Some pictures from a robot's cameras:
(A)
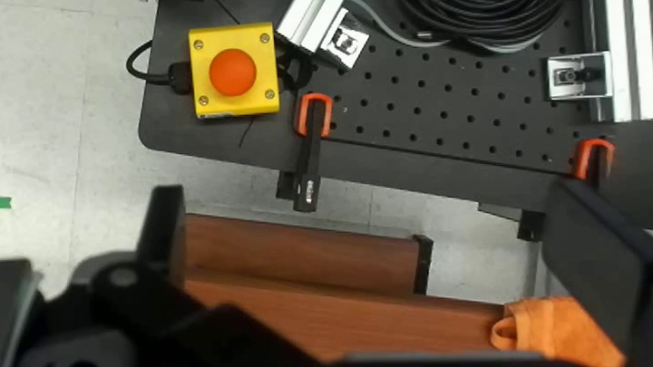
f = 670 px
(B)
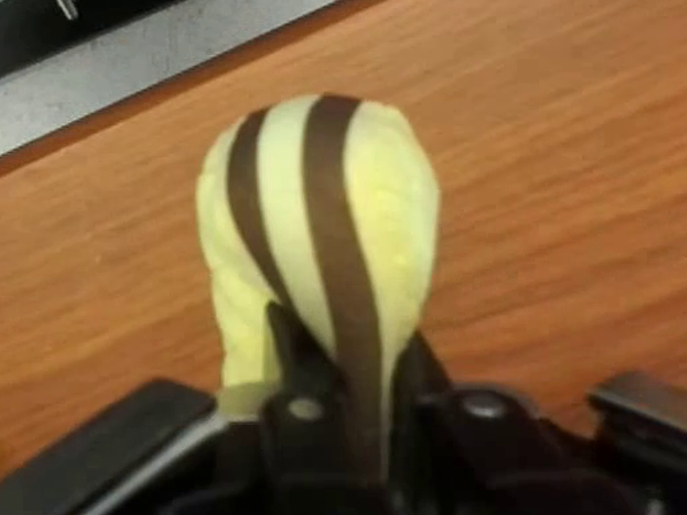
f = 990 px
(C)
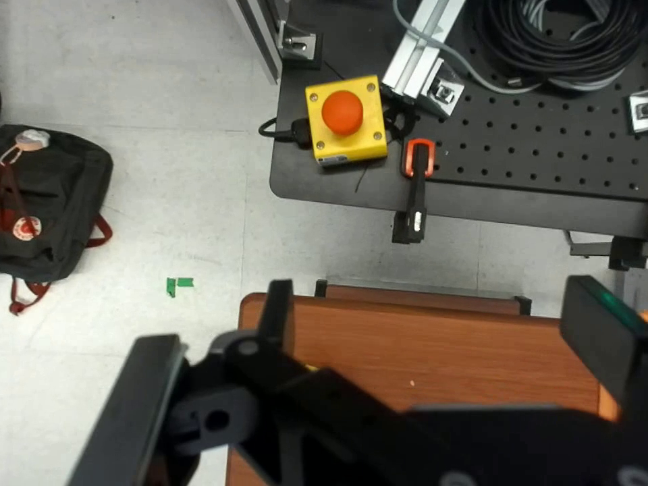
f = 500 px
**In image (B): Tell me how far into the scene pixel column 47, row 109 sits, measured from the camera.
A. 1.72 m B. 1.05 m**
B

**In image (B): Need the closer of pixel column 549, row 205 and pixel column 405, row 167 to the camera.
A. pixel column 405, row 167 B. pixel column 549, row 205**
A

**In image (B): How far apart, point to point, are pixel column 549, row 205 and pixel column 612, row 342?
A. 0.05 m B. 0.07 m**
A

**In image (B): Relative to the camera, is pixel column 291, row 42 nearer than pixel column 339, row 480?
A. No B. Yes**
A

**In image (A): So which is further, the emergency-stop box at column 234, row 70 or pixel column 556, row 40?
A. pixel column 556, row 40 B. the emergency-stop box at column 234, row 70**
A

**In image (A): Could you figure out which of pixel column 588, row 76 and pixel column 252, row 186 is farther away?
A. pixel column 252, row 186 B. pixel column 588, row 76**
A

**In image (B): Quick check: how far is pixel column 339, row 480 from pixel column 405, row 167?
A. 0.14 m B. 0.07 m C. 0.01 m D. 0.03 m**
B

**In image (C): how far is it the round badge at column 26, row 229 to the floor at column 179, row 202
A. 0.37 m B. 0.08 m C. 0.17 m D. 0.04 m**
A

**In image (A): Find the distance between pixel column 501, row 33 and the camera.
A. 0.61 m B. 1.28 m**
A

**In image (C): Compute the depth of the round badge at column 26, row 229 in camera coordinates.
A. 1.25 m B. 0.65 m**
A

